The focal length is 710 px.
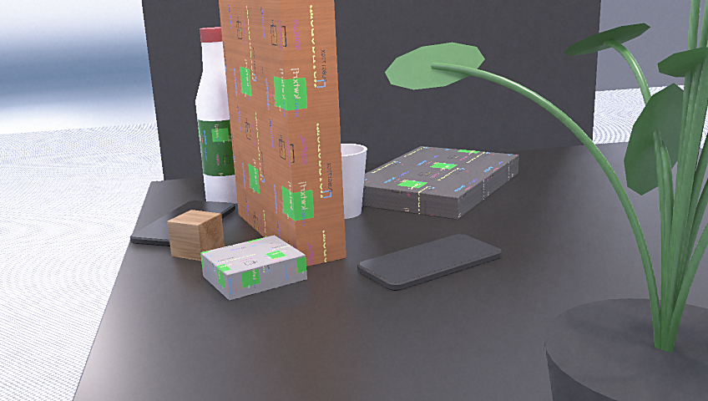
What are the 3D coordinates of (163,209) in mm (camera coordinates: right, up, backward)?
(-256, -12, -951)

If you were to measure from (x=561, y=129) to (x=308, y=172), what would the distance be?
937 millimetres

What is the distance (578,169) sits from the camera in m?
1.059

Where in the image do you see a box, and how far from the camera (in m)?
(253,266), 0.673 m

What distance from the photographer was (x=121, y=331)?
0.617m

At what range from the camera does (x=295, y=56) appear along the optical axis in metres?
0.675

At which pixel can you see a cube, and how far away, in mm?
[195,234], 758 mm

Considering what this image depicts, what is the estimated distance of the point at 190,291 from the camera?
0.690 meters

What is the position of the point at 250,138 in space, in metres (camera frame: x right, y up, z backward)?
(-0.119, 0.071, -0.812)

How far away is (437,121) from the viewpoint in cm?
145.0

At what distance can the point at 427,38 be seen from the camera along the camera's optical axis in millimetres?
1398

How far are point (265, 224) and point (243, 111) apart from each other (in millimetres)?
133

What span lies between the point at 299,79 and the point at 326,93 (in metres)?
0.032

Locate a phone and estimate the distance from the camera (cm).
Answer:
(427, 261), 71.7 cm

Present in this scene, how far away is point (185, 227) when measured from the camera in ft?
2.497

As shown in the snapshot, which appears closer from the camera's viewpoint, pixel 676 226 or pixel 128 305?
pixel 676 226

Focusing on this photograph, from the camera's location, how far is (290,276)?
2.281ft

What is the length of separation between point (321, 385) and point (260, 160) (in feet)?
1.100

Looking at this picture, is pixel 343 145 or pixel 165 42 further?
pixel 165 42

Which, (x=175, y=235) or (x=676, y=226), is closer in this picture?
(x=676, y=226)
